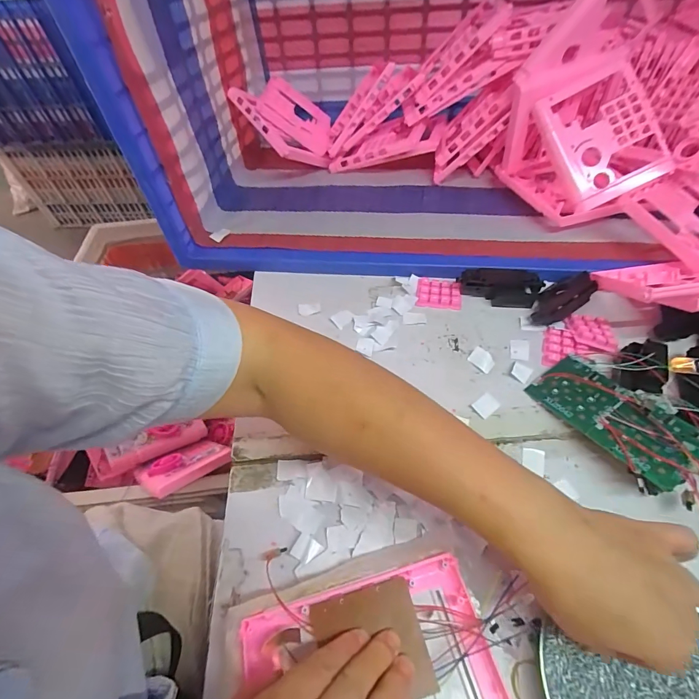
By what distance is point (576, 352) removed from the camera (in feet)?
1.424

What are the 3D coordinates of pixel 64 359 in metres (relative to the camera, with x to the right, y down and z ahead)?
(-0.141, 0.005, 0.189)

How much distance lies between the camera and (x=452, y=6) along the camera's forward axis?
2.055ft

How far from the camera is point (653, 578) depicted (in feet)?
0.741

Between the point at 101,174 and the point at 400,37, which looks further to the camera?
the point at 101,174

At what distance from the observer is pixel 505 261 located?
1.662 ft

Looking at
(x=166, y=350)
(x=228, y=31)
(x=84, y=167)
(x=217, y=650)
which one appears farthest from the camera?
(x=84, y=167)

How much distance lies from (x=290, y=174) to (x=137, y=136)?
30.9 centimetres

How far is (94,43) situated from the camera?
0.382 meters

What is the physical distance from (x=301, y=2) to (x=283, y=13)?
0.125 ft

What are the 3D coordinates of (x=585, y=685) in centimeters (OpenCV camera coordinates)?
(16.6, 23.6, 26.8)

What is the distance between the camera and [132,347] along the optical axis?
20.1cm

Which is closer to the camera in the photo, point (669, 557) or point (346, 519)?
point (669, 557)

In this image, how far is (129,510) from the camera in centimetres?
45.3

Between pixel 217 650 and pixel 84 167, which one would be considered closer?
pixel 217 650

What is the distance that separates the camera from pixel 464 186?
2.125ft

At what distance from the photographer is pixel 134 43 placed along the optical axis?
42.5 cm

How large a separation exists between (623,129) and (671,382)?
0.356 meters

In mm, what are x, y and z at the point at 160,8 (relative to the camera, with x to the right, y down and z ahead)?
(-228, -411, 460)

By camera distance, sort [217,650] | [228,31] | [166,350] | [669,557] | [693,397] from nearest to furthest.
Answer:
[166,350], [669,557], [217,650], [693,397], [228,31]

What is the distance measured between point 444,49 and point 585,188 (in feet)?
1.117

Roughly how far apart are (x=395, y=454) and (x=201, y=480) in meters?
0.490

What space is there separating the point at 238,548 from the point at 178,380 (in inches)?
7.82
